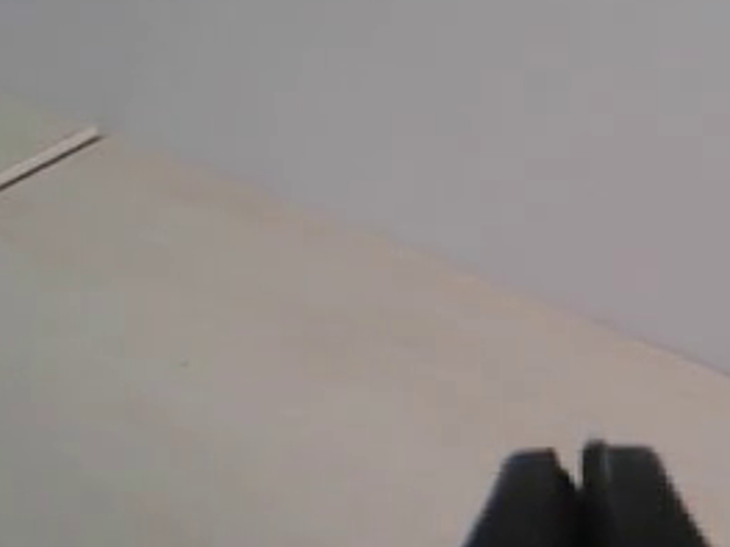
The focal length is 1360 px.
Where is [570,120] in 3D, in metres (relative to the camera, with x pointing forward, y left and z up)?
(0.679, -0.103, 0.077)

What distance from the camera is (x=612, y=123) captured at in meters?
0.669

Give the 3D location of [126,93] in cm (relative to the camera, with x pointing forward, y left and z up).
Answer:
(78.5, 13.1, 10.1)

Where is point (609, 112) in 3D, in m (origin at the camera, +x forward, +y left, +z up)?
(0.667, -0.121, 0.080)

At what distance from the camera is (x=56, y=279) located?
65.7cm

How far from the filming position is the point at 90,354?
1.990 feet

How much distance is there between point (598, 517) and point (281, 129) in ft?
2.176

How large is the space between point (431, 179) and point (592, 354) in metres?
0.126

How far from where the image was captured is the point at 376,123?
2.385ft

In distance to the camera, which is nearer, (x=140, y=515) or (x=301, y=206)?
(x=140, y=515)

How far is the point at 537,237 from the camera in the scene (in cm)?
72.0

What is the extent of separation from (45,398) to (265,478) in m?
0.093

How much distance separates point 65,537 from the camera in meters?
0.501

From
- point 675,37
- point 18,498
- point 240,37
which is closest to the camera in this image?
point 18,498

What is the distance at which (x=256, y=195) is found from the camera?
31.14 inches

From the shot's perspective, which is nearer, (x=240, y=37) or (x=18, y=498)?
(x=18, y=498)

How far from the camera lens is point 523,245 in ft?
2.384

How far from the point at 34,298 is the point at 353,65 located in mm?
198

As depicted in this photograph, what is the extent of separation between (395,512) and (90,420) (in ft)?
0.409

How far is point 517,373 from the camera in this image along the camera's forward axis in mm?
677

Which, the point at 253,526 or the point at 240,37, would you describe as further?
the point at 240,37

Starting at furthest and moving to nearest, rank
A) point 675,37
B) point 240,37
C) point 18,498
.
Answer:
1. point 240,37
2. point 675,37
3. point 18,498

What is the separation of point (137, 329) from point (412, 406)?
127 millimetres
